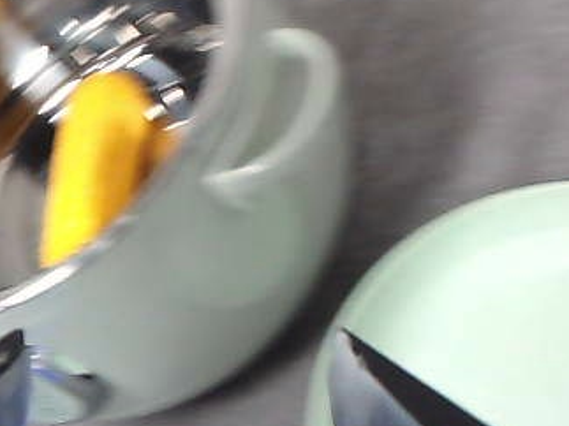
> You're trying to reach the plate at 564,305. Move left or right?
right
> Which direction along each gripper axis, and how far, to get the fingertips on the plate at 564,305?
15.2 cm right, 8.2 cm down, 16.4 cm forward
